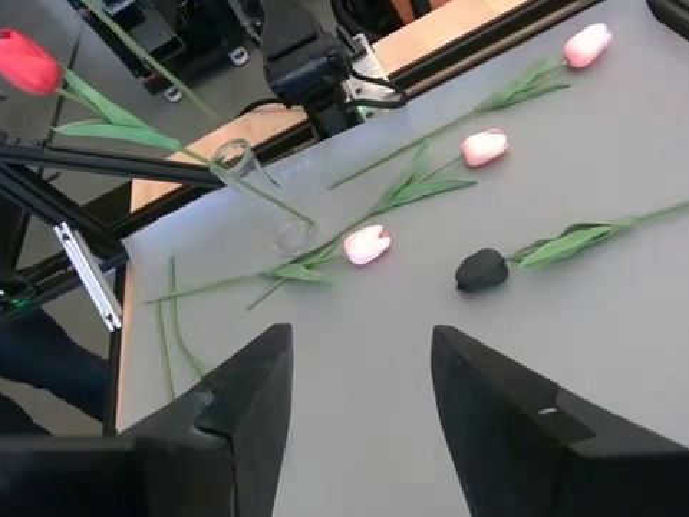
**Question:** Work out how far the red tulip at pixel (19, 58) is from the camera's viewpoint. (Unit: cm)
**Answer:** 32.0 centimeters

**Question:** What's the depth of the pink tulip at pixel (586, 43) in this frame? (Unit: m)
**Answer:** 0.481 meters

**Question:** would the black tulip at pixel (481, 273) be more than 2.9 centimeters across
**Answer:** yep

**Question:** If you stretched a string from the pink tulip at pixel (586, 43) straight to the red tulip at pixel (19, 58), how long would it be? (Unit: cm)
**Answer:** 51.9 centimeters

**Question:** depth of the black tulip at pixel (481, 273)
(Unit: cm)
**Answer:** 40.7 centimeters

